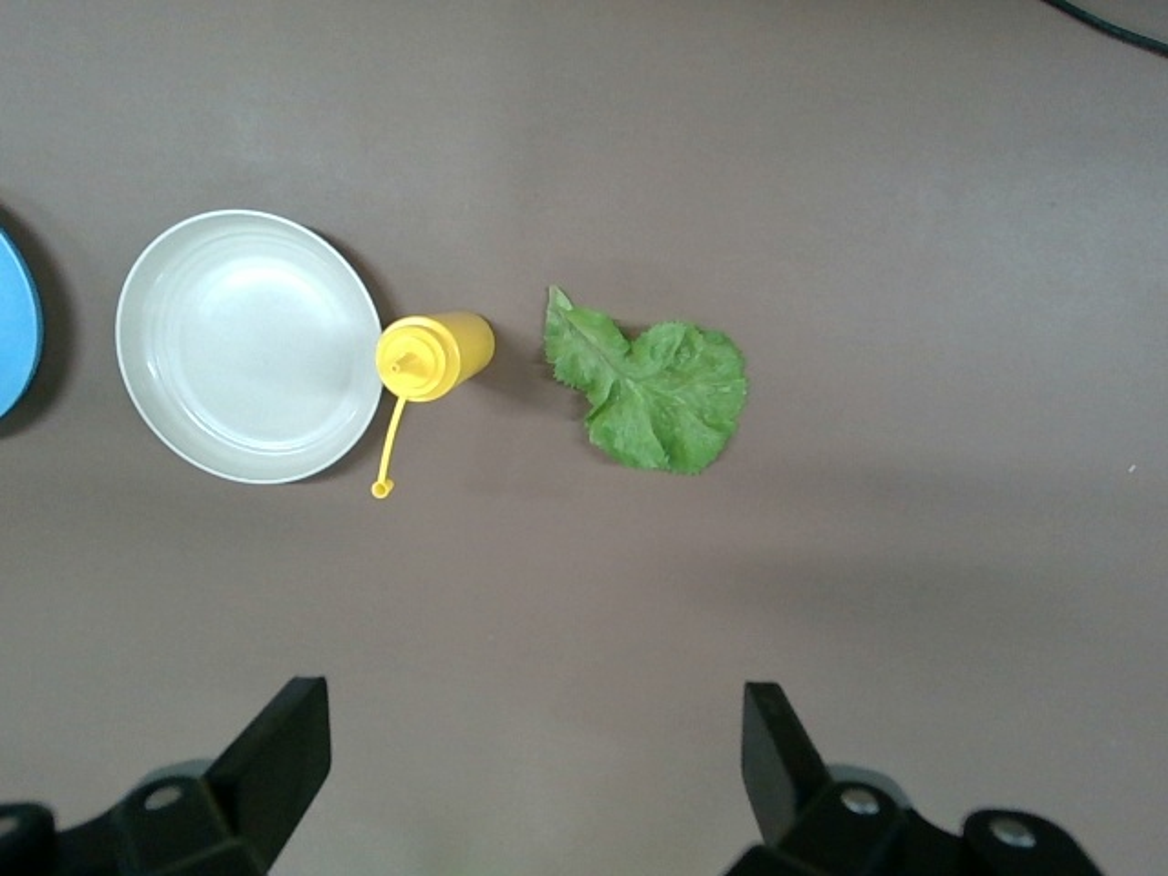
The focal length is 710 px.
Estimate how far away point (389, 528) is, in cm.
56.0
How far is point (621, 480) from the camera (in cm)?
54.5
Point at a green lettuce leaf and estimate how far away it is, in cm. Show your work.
Pixel: (663, 391)
Edge pixels: (553, 365), (738, 416)
Span in pixels = sqrt((738 - 553)**2 + (416 - 365)**2) = 192 px
True span ~ 14.2 cm
Distance = focal length * true span / span in pixels = 710 * 14.2 / 192 = 52.5 cm
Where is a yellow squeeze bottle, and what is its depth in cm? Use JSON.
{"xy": [427, 354], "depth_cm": 37.9}
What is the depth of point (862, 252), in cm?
50.2
